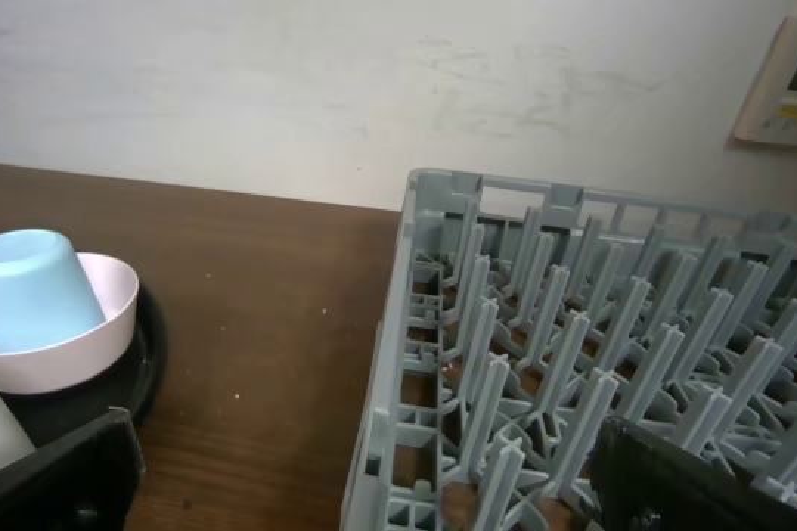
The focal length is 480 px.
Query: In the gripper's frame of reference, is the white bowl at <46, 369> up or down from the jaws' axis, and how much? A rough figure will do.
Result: 0.10 meters down.
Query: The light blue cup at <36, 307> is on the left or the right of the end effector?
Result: Left.
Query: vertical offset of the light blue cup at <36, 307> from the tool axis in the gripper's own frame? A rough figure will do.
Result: 0.07 meters down.
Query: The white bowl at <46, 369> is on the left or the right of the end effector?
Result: Left.
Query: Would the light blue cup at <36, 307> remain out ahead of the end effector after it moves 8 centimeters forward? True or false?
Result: True.
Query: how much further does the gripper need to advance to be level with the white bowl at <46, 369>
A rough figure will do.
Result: 0.15 meters.
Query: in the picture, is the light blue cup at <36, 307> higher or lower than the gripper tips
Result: Higher.
